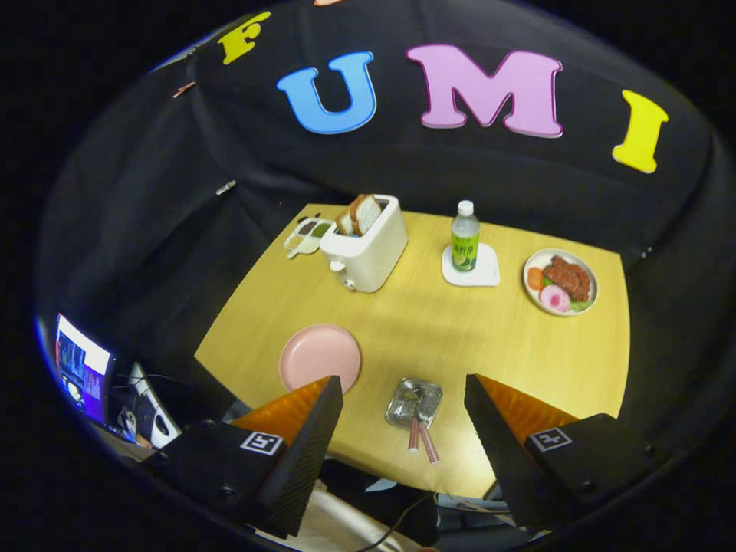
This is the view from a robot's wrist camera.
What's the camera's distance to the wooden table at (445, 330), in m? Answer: approx. 0.498 m
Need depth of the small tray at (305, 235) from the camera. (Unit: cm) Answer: approx. 86.4 cm
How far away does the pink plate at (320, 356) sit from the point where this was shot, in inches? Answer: approx. 21.0 in
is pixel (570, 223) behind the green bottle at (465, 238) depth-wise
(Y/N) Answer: Y
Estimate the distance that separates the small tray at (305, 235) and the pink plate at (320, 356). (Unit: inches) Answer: approx. 20.0 in
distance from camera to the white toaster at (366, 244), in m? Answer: approx. 0.508 m
